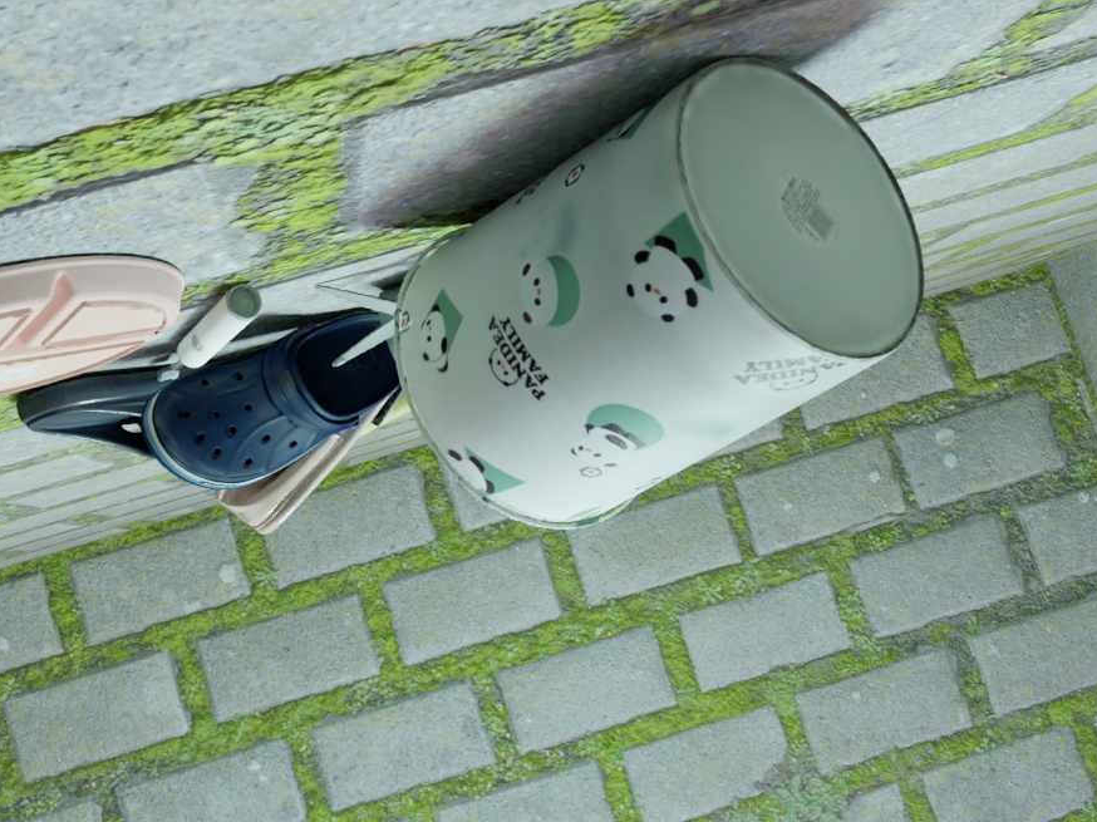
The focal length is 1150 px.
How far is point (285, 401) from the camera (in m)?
0.92
